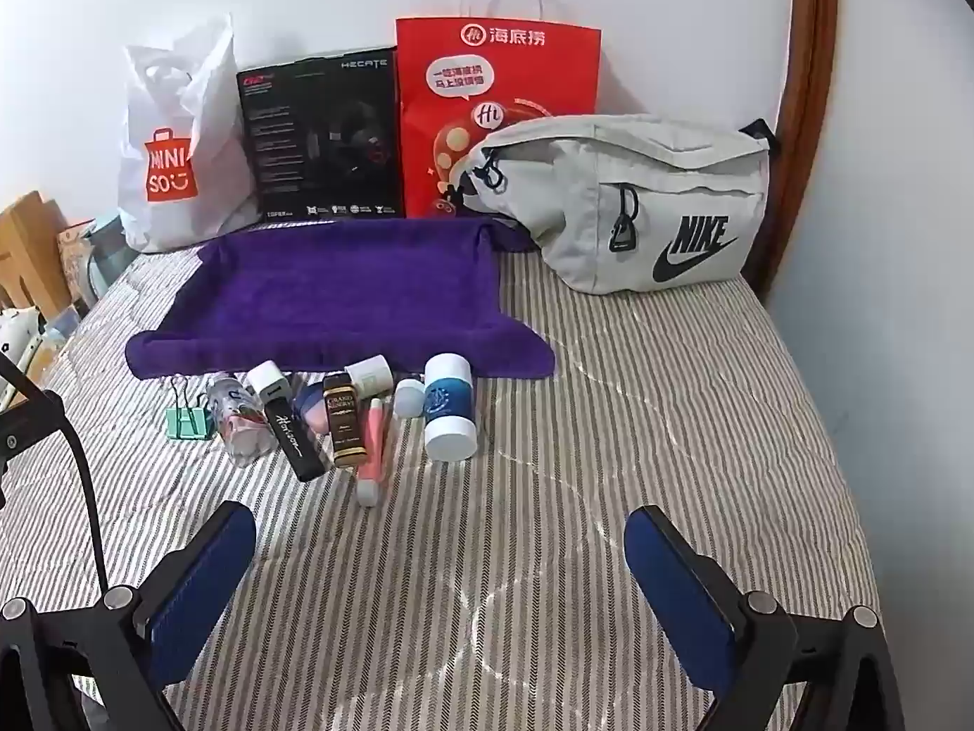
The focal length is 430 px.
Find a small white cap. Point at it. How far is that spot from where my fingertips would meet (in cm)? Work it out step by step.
Where the fingertips would meet: at (444, 501), depth ≈ 12.9 cm
Small white cap: at (450, 437), depth ≈ 28.5 cm
Forward = object depth − fingertip depth = 28.5 − 12.9 = 15.6 cm
Right of the fingertips ≈ 0.5 cm
Down from the fingertips ≈ 0.0 cm
Distance = √(forward² + right² + down²) = √(15.6² + 0.5² + 0.0²) = 15.6 cm
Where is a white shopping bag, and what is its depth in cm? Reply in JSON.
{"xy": [184, 164], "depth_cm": 43.3}
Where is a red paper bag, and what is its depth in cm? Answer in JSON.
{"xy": [469, 75], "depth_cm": 38.9}
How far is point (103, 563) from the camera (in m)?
0.235
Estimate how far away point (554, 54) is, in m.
0.368
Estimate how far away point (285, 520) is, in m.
0.272
